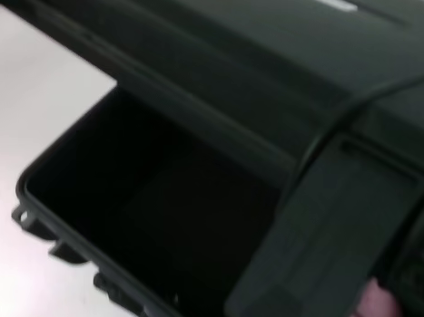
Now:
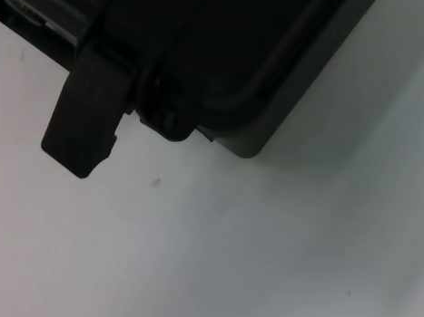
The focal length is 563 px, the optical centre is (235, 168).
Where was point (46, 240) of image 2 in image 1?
out of view
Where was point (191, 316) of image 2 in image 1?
out of view
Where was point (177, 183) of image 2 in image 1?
out of view
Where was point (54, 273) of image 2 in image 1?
out of view
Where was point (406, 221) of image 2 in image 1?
out of view
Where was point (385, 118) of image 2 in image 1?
out of view
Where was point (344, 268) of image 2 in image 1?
out of view
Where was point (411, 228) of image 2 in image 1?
out of view
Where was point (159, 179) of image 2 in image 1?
out of view
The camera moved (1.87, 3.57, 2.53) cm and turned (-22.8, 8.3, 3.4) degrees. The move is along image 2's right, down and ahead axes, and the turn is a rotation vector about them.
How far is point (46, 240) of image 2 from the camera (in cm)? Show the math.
In image 1: out of view, so can't triangulate
Depth: about 32.4 cm
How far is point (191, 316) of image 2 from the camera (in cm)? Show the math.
In image 1: out of view, so can't triangulate
Depth: about 31.6 cm
